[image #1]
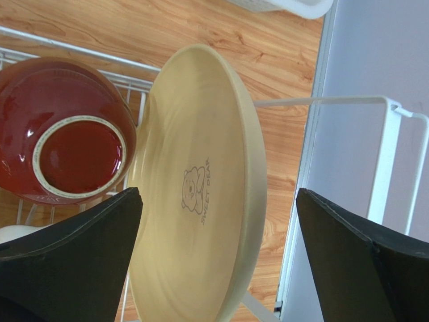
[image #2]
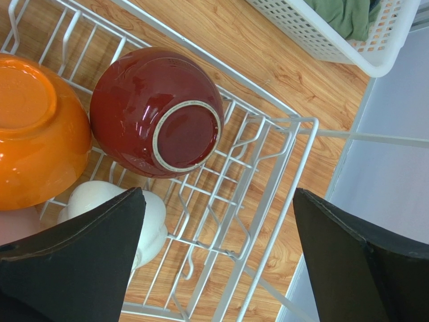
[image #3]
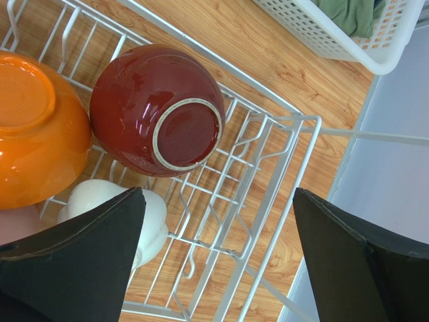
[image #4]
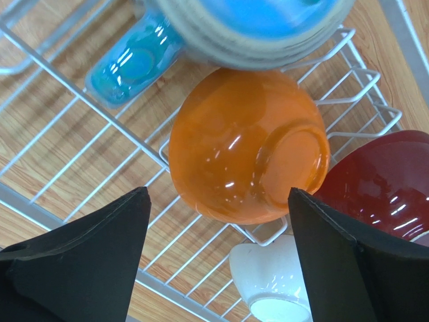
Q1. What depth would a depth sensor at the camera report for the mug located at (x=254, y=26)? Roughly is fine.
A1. 97 millimetres

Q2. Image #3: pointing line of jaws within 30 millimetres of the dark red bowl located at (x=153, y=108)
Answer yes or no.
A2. No

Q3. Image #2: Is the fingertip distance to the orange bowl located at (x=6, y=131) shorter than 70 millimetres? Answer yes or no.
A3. No

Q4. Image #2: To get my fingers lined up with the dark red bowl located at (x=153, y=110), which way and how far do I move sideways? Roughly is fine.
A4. 48 millimetres left

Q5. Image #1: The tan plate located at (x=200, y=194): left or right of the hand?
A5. Left

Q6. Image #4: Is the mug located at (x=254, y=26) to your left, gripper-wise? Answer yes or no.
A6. No

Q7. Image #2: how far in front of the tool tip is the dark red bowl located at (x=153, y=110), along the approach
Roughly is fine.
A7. 78 millimetres

